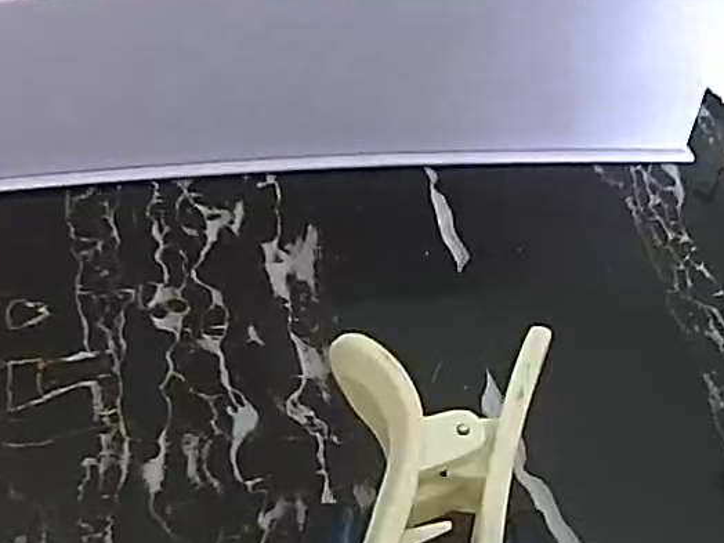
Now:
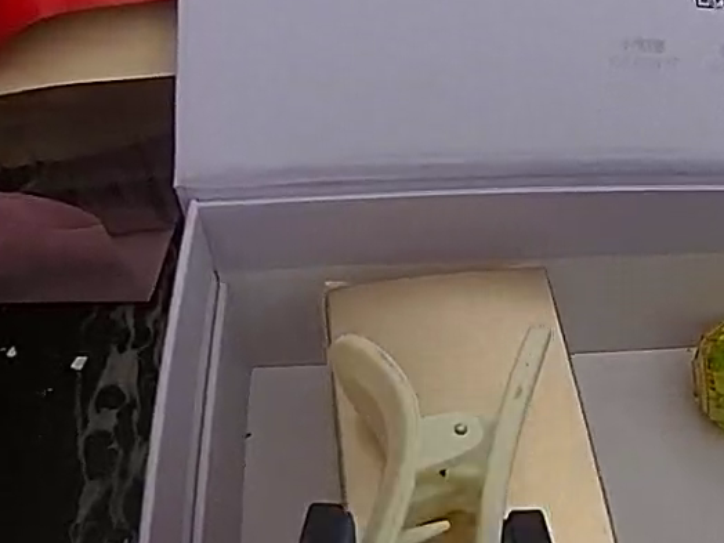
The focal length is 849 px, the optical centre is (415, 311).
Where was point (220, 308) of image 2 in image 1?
out of view
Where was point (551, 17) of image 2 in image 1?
out of view
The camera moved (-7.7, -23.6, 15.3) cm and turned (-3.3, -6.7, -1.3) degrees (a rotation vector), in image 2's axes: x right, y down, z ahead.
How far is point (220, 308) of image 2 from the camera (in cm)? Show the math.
Match in image 1: out of view, so can't triangulate
Estimated depth ≈ 16.4 cm
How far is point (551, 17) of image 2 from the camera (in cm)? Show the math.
Match in image 1: out of view, so can't triangulate
Estimated depth ≈ 15.6 cm
